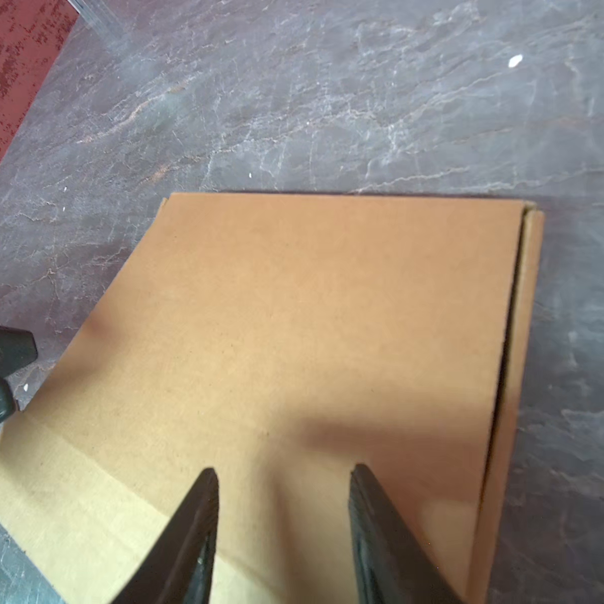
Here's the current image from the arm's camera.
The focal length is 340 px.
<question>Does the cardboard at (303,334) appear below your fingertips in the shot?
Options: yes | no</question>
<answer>no</answer>
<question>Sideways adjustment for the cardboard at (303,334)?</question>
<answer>right 11 millimetres</answer>
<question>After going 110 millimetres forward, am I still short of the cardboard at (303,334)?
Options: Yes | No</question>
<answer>No</answer>
